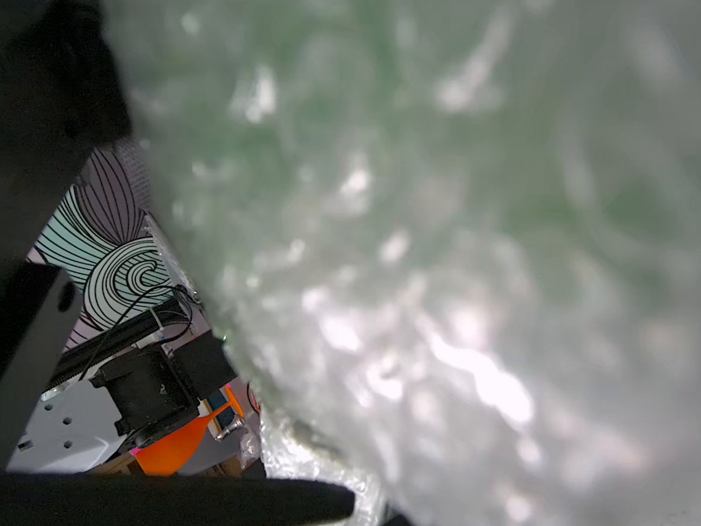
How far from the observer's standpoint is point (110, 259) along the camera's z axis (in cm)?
71.6

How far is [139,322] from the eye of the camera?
30.66 inches

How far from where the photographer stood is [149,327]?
0.771 metres

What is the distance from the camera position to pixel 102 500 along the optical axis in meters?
0.067

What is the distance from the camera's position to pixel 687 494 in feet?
0.341

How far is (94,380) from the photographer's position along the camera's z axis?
458 mm
